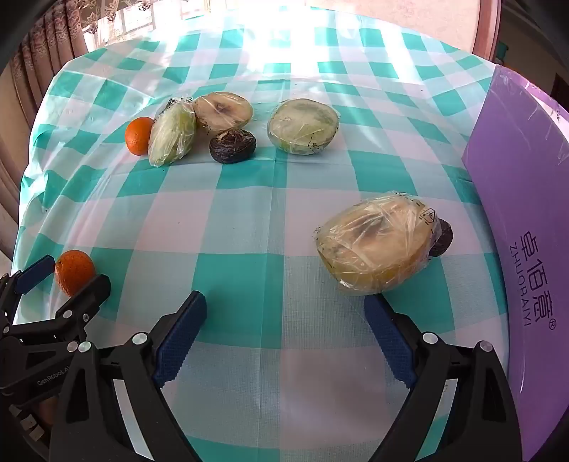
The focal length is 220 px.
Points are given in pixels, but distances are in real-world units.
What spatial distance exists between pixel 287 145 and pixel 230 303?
128 mm

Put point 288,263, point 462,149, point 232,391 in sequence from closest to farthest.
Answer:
point 232,391, point 288,263, point 462,149

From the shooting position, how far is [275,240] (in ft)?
0.457

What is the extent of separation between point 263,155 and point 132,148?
0.147m

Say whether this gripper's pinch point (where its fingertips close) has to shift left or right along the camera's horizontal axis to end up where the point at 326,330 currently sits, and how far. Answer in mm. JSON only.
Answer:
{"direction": "right", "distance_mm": 21}

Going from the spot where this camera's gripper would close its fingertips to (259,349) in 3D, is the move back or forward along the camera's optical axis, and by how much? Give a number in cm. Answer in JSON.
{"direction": "back", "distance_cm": 2.6}

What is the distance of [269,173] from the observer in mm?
172

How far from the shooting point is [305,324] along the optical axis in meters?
0.111

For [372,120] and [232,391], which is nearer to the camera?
[232,391]

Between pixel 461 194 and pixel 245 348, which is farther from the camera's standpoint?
pixel 461 194

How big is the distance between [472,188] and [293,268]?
0.216 m

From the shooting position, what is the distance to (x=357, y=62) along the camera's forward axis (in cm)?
34.3

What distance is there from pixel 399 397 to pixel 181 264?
155 mm

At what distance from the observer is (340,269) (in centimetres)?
9.6

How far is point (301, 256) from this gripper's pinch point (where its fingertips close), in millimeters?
26

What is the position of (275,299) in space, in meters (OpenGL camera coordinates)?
(-0.006, -0.036, -0.119)

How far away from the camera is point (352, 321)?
11.1cm

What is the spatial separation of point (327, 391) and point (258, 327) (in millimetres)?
51

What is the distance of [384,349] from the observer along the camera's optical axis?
0.082 meters

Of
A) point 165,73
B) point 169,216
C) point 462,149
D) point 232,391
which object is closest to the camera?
point 232,391

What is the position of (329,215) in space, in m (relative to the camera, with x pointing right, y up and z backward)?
(0.030, 0.014, -0.150)

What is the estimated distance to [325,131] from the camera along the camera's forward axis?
0.162 meters

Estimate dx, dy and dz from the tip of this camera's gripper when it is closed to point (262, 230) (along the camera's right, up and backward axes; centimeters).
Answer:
(-1.6, 4.0, -1.5)

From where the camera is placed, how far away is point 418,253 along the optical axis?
87 millimetres

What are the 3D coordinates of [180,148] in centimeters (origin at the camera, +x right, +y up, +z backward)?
(-8.9, 7.4, -15.9)

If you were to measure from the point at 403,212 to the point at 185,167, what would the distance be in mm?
181

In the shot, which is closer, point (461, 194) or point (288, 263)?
point (288, 263)
